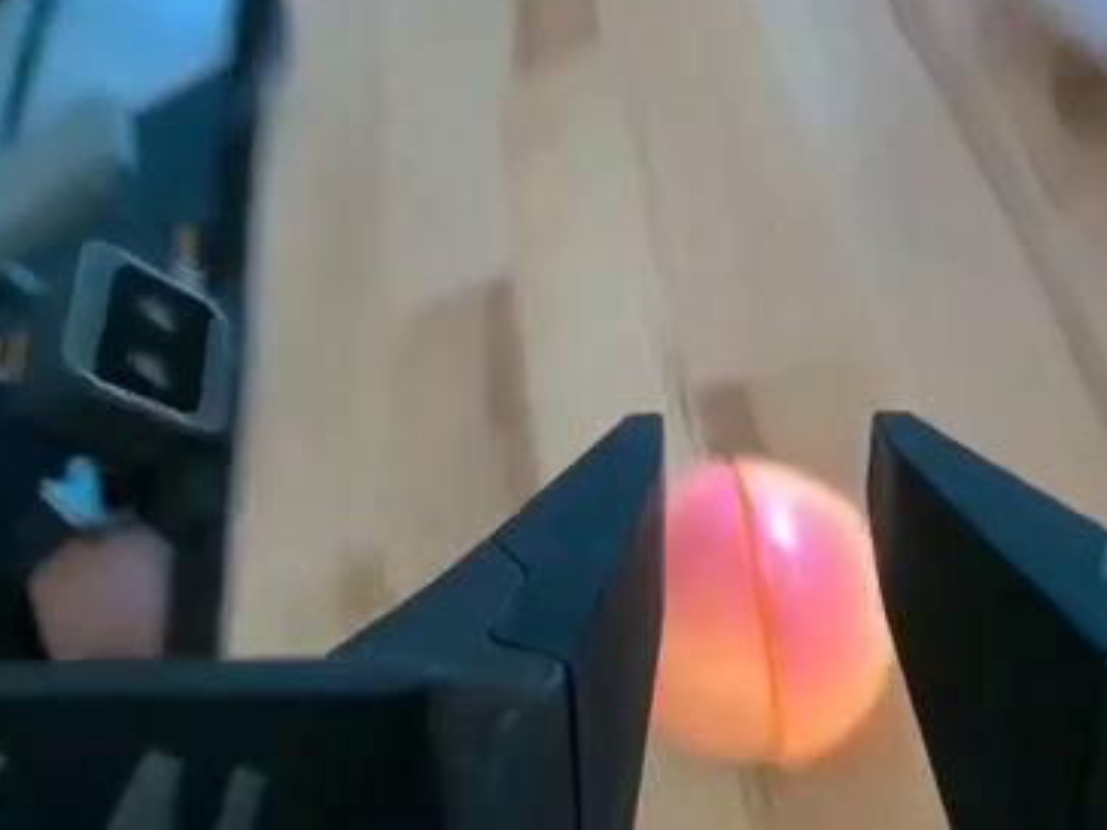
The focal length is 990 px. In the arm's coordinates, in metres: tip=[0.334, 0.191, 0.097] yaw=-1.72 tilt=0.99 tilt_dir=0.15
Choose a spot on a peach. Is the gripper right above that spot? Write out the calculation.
Peach: pixel (764, 618)
Going straight down, the gripper lands at: (955, 651)
Gap right in the picture ≈ -0.022 m
Gap up in the picture ≈ -0.002 m
Picture right, in the arm's axes = (cos(yaw), sin(yaw)) = (cos(-1.72), sin(-1.72)) = (-0.149, -0.989)
Picture up, in the arm's axes = (-sin(yaw), cos(yaw)) = (0.989, -0.149)
Move = gap right * picture right + gap up * picture up = -0.022 * (-0.149, -0.989) + (-0.002) * (0.989, -0.149) = (0.001, 0.022) m
Goal = tip + move = (0.334, 0.191) + (0.001, 0.022) = (0.335, 0.213) m
Distance to move = sqrt(0.001^2 + 0.022^2) = 0.022 m
Lined up (within 0.02 m)? 0.022 >= 0.02, so no
